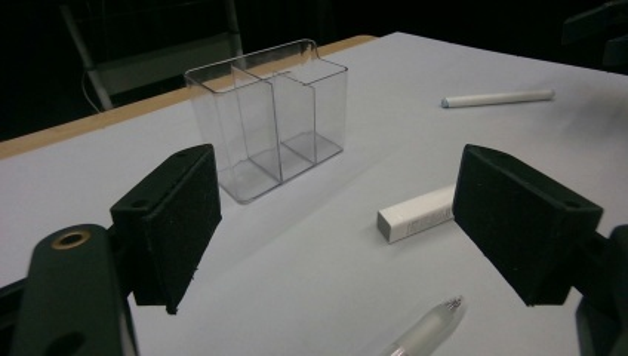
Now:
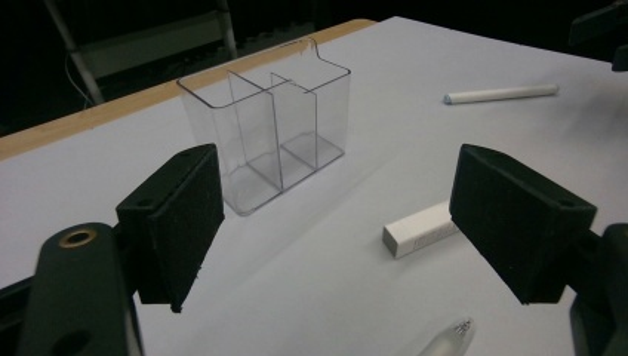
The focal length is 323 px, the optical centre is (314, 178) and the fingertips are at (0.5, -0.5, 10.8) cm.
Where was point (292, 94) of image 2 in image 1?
[292, 93]
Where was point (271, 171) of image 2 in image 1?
[271, 165]
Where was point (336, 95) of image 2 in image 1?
[334, 91]
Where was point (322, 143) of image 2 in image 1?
[321, 140]
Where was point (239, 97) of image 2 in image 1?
[240, 85]
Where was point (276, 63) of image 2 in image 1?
[277, 62]
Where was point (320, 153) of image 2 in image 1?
[319, 149]
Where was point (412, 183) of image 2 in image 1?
[408, 176]
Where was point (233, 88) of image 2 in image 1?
[236, 82]
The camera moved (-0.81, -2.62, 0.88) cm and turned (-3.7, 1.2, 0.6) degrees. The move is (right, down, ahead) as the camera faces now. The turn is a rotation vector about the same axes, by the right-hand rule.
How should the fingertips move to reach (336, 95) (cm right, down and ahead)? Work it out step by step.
Same point in image 1: (334, 91)
Lens distortion: small
Corrected for the turn = (334, 91) rotated by (3.7, -1.2, -0.6) degrees = (327, 68)
Shift in y = 68 - 95 = -27 px
Pixels from centre = 68 - 178 = -110 px
Depth = (focal length × move down - pixels from centre × move ahead) / shift = (323 × (-2.62) - (-110) × 0.88) / (-27) = (-846.26 - (-96.8)) / (-27) = -749.46 / (-27) = 27.8 cm
Right of the camera = (x - centre x) × depth / focal length = (336 - 314) × 27.8 / 323 = 1.9 cm
Down from the camera = (y - centre y) × depth / focal length = (95 - 178) × 27.8 / 323 = -7.1 cm
From the fingertips = (right, down, depth) - fingertips = (1.9, -7.1, 27.8) - (0.5, -0.5, 10.8) = (1.4, -6.6, 17.0) cm
Between the fingers? no
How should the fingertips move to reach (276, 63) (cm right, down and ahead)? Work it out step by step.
Same point in image 1: (277, 62)
Lens distortion: small
Corrected for the turn = (277, 62) rotated by (3.7, -1.2, -0.6) degrees = (268, 38)
Shift in y = 38 - 63 = -25 px
Pixels from centre = 38 - 178 = -140 px
Depth = (focal length × move down - pixels from centre × move ahead) / shift = (323 × (-2.62) - (-140) × 0.88) / (-25) = (-846.26 - (-123.2)) / (-25) = -723.06 / (-25) = 28.9 cm
Right of the camera = (x - centre x) × depth / focal length = (276 - 314) × 28.9 / 323 = -3.4 cm
Down from the camera = (y - centre y) × depth / focal length = (63 - 178) × 28.9 / 323 = -10.3 cm
From the fingertips = (right, down, depth) - fingertips = (-3.4, -10.3, 28.9) - (0.5, -0.5, 10.8) = (-3.9, -9.8, 18.1) cm
Between the fingers? no
